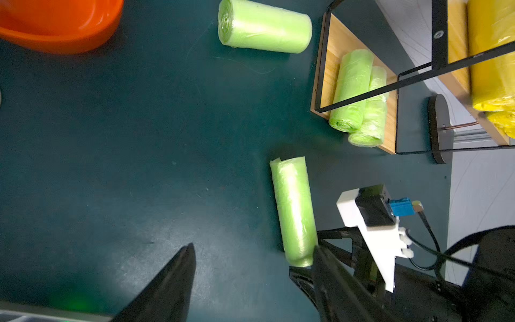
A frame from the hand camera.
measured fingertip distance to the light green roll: 14.9 cm
